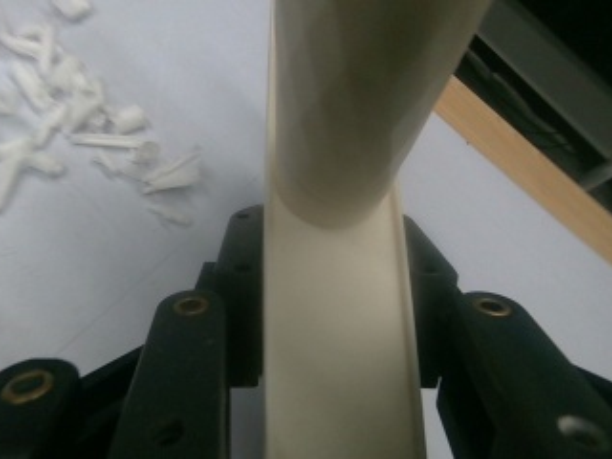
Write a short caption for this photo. A gripper holds a pale object above a flat surface with small scraps scattered on it.
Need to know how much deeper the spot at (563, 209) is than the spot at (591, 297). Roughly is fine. around 2 inches
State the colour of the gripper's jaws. The gripper's jaws are black.
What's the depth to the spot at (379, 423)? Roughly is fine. around 3 inches
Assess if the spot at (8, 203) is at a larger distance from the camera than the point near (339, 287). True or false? true
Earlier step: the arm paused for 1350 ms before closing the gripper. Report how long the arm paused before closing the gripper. The arm paused for 1350 ms.
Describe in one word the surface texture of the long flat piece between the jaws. Smooth
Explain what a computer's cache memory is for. Cache memory keeps frequently used data close to the processor so it can be reached faster.
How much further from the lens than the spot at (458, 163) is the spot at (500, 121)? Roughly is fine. around 3 inches
